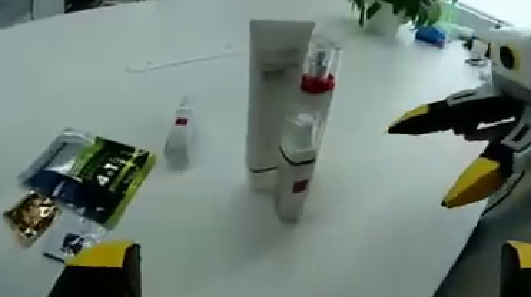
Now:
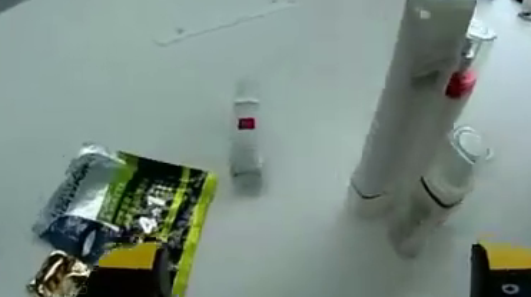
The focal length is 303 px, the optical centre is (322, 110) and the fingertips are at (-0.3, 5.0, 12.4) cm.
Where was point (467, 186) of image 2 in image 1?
[310, 147]
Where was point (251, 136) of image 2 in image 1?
[183, 129]
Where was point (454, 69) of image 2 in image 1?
[304, 71]
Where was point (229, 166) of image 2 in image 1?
[164, 146]
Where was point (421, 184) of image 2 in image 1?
[280, 151]
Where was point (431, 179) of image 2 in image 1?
[284, 145]
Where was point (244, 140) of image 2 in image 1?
[178, 131]
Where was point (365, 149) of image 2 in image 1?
[247, 134]
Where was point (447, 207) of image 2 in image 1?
[297, 166]
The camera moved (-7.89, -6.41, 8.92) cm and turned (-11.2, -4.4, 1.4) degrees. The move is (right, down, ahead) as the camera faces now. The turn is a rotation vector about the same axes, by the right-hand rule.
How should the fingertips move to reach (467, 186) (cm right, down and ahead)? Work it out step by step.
Match in image 1: (310, 147)
Lens distortion: too large to triangulate
Depth ≈ 16.5 cm
Right of the camera ≈ 8.8 cm
Down from the camera ≈ 4.6 cm
From the fingertips = (right, down, depth) − fingertips = (8.8, 4.6, 16.5) − (-0.3, 5.0, 12.4) = (9.1, -0.4, 4.1) cm
Between the fingers? no
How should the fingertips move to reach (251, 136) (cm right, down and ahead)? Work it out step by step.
Match in image 1: (183, 129)
Lens distortion: large, but it mostly cancels out here
Without the rotation = (183, 129) rotated by (11.2, 4.4, -1.4) degrees = (209, 73)
Disparity in y = 73 − 136 = -63 px
Pixels from centre = 73 − 110 = -37 px
Depth = (focal length × move down − pixels from centre × move ahead) ÷ disparity = (303 × (-6.41) − (-37) × 8.92) ÷ (-63) = (-1942.23 − (-330.04)) ÷ (-63) = -1612.19 ÷ (-63) = 25.6 cm
Right of the camera = (x − centre x) × depth ÷ focal length = (251 − 322) × 25.6 ÷ 303 = -6.0 cm
Down from the camera = (y − centre y) × depth ÷ focal length = (136 − 110) × 25.6 ÷ 303 = 2.2 cm
From the fingertips = (right, down, depth) − fingertips = (-6.0, 2.2, 25.6) − (-0.3, 5.0, 12.4) = (-5.7, -2.8, 13.2) cm
Between the fingers? no
